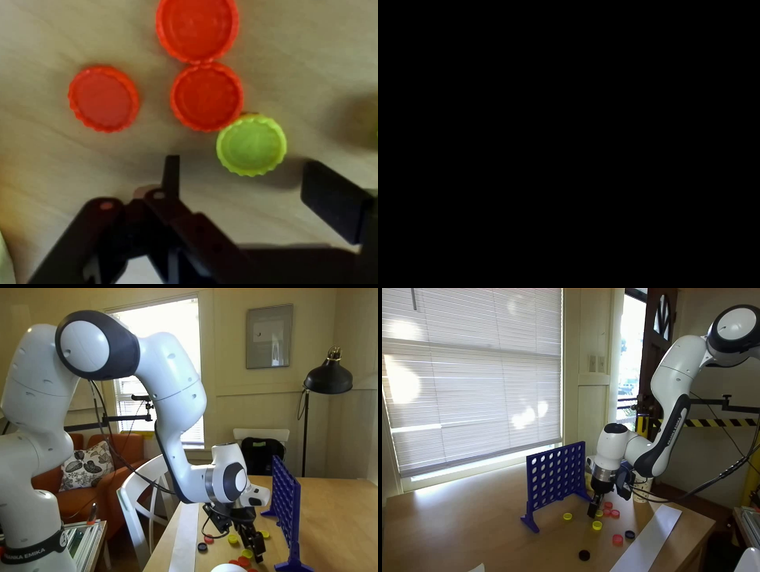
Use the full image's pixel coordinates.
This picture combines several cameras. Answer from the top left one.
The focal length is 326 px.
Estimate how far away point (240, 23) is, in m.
0.129
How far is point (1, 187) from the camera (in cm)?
19.2
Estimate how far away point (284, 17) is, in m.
0.126
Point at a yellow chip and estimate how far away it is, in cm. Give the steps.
Position in the image: (252, 144)
Endpoints: (224, 166), (280, 126)
Apparent size = sqrt((280 - 224)^2 + (166 - 126)^2) = 69 px
Actual size ≈ 3.2 cm
Depth = focal length * actual size / apparent size = 326 * 3.2 / 69 = 15.1 cm
